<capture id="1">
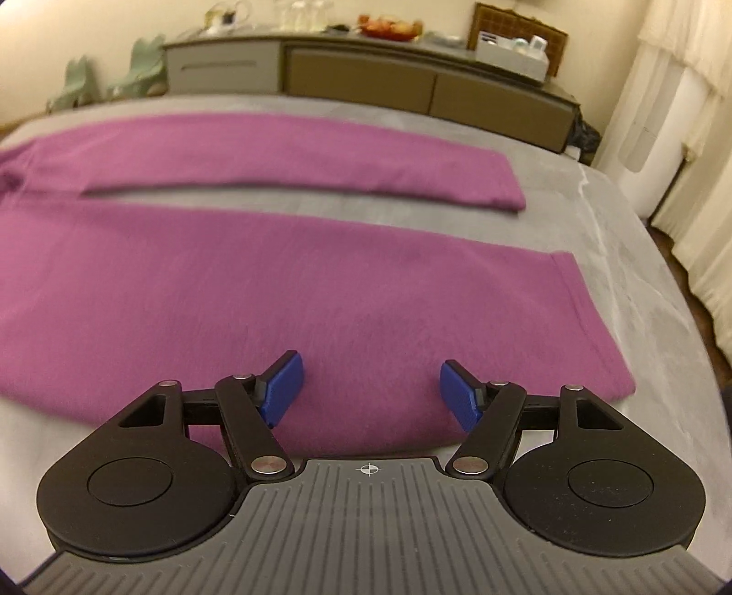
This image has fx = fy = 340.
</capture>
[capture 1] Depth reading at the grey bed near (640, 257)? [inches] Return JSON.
{"result_in": 10.0}
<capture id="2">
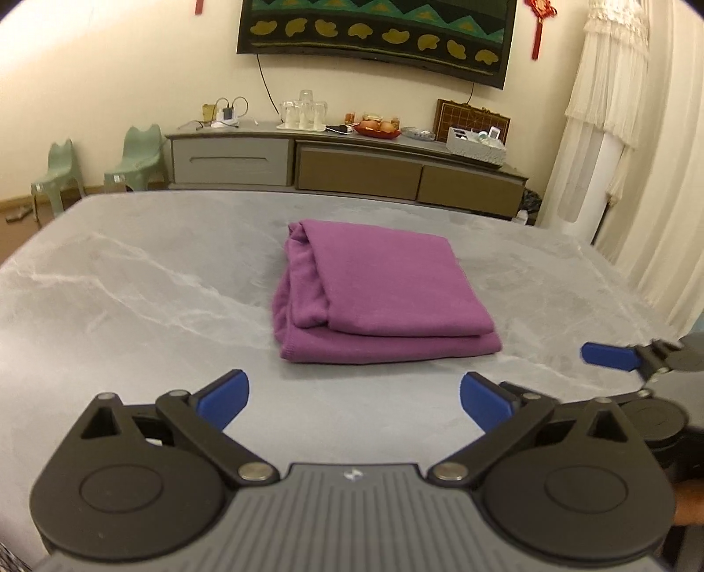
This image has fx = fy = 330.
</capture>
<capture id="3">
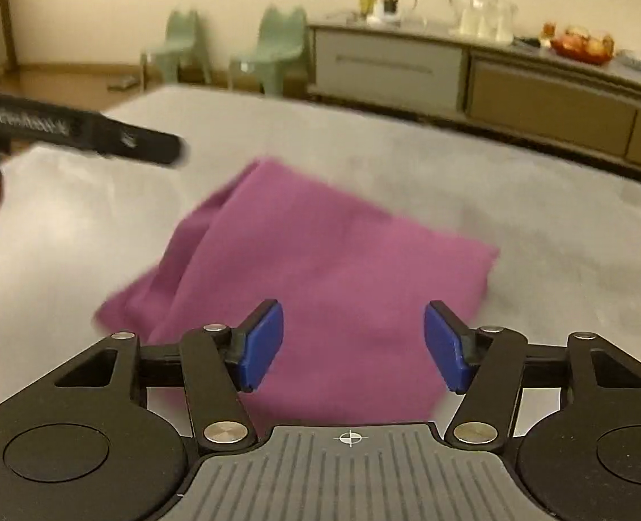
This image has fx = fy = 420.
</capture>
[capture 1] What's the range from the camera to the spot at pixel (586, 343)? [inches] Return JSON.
{"result_in": 7.2}
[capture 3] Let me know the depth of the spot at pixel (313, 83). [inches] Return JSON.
{"result_in": 63.5}
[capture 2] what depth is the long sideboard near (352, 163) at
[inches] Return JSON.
{"result_in": 54.6}
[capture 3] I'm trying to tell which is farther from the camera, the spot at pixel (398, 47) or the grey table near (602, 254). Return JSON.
{"result": "spot at pixel (398, 47)"}
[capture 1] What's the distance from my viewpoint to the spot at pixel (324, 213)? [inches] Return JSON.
{"result_in": 8.9}
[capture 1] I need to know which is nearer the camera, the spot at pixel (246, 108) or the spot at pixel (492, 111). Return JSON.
{"result": "spot at pixel (246, 108)"}
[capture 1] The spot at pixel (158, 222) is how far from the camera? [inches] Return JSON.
{"result_in": 8.0}
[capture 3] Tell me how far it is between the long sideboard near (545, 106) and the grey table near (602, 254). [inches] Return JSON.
{"result_in": 41.3}
